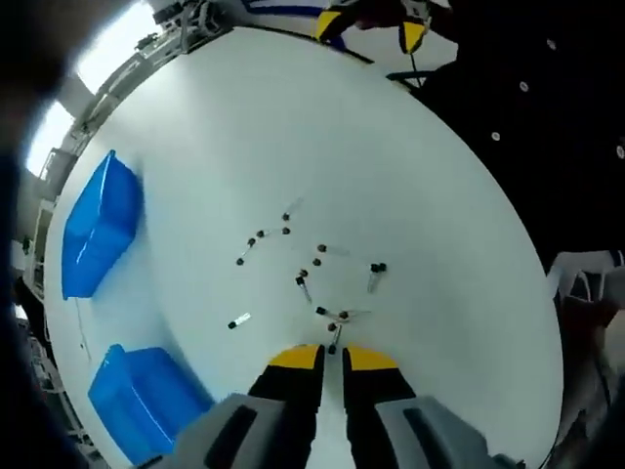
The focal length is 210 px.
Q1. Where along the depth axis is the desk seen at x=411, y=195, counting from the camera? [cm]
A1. Around 14.4 cm.

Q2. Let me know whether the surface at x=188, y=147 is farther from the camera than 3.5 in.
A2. Yes.

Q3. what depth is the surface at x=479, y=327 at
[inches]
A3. Around 4.9 in.

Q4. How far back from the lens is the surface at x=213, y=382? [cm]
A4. Around 11.7 cm.

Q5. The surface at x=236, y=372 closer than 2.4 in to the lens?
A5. No.

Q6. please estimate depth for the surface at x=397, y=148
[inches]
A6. Around 6.0 in.

